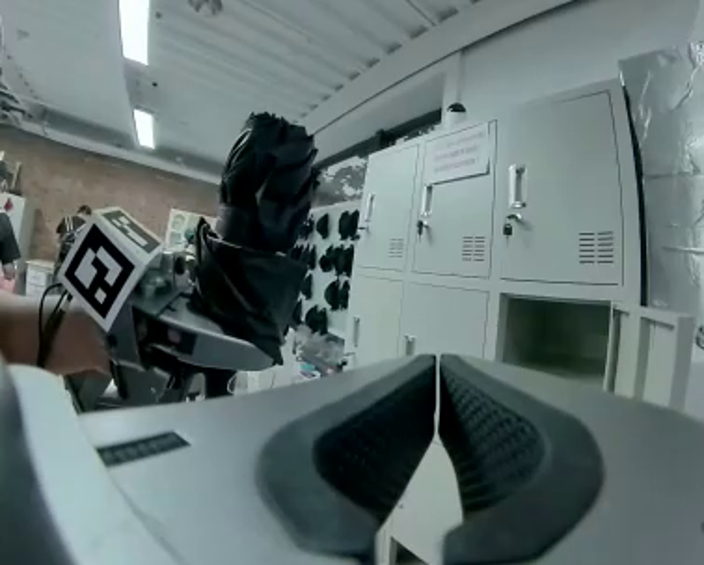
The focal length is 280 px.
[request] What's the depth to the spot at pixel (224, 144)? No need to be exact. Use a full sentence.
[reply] The z-distance from the camera to the spot at pixel (224, 144) is 3.7m.
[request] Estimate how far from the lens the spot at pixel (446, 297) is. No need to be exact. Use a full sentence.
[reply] The picture puts the spot at pixel (446, 297) at a depth of 0.7m.
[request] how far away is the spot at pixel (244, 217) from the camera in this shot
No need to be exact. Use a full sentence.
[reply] The range from the camera to the spot at pixel (244, 217) is 0.2m.
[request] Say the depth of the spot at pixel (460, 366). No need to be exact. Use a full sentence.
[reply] The camera is separated from the spot at pixel (460, 366) by 0.1m.
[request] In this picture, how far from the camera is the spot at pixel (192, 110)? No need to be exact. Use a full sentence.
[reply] The picture puts the spot at pixel (192, 110) at a depth of 2.8m.
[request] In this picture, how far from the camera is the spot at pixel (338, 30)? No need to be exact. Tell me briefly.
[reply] The spot at pixel (338, 30) is at a depth of 1.5m.
